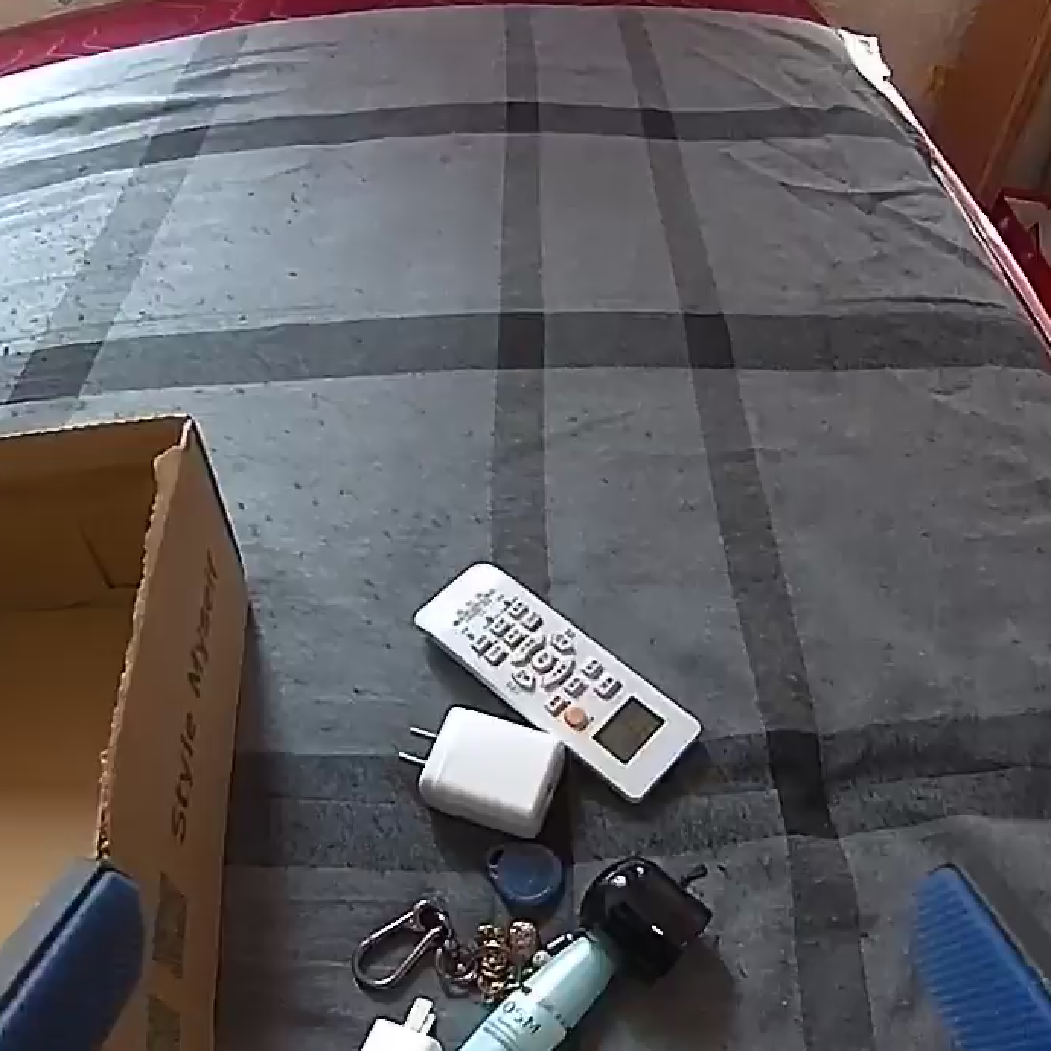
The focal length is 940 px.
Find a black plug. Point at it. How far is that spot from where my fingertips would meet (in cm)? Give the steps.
Where the fingertips would meet: at (544, 856), depth ≈ 12.9 cm
Black plug: at (643, 916), depth ≈ 32.6 cm
Ahead = object depth - fingertip depth = 32.6 - 12.9 = 19.7 cm
Right of the fingertips ≈ 3.8 cm
Down from the fingertips ≈ 7.9 cm
Straight-line distance = √(ahead² + right² + down²) = √(19.7² + 3.8² + 7.9²) = 21.6 cm
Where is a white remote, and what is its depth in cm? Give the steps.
Location: (556, 677)
Edge pixels: (445, 588), (671, 766)
Apparent size = √((671 - 445)² + (766 - 588)²) = 288 px
Physical size ≈ 13.3 cm
Depth = focal length × physical size / apparent size = 940 × 13.3 / 288 = 43.4 cm
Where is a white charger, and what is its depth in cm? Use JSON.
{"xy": [491, 766], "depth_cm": 37.7}
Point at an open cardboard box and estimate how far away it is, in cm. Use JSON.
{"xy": [165, 742], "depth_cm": 31.6}
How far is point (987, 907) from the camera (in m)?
0.098
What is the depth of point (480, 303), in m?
0.583
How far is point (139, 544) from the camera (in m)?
0.416
